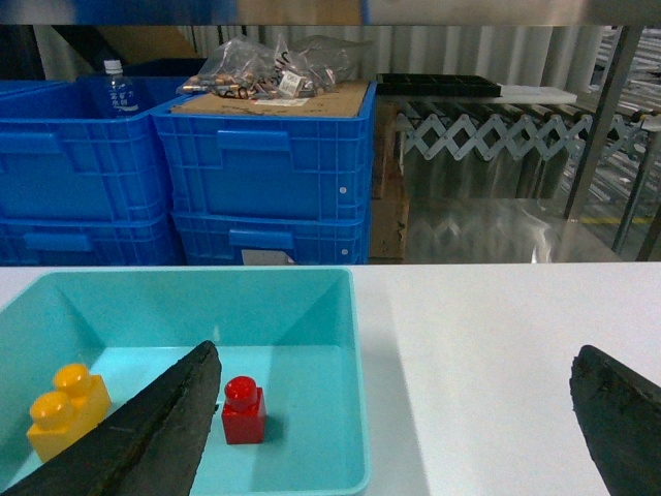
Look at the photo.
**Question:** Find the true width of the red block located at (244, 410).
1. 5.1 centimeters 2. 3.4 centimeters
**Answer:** 2.

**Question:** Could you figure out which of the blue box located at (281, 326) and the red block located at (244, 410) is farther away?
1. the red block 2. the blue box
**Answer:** 2.

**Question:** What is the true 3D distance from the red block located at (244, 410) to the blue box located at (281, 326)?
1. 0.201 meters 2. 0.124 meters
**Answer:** 2.

